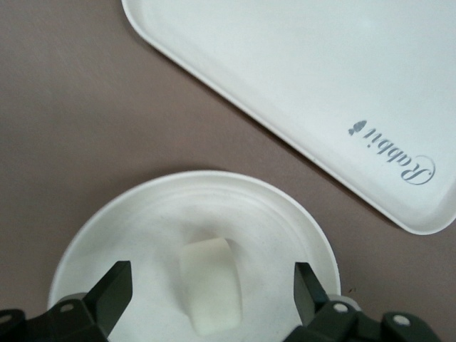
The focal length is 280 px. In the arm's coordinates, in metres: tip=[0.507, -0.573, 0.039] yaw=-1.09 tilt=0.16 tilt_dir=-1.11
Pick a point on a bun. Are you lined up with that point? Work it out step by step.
Bun: pixel (210, 295)
Spot straight below the gripper: (211, 272)
Error right in the picture ≈ -0.001 m
Error up in the picture ≈ -0.013 m
Picture right, in the arm's axes = (cos(yaw), sin(yaw)) = (cos(-1.09), sin(-1.09)) = (0.462, -0.887)
Picture up, in the arm's axes = (-sin(yaw), cos(yaw)) = (0.887, 0.462)
Move = error right · picture right + error up · picture up = -0.001 · (0.462, -0.887) + (-0.013) · (0.887, 0.462) = (-0.012, -0.005) m
Goal = tip + move = (0.507, -0.573) + (-0.012, -0.005) = (0.495, -0.578) m
Length of the move = √((-0.012)² + (-0.005)²) = 0.013 m
Lined up (within 0.02 m)? 0.013 < 0.02, so yes
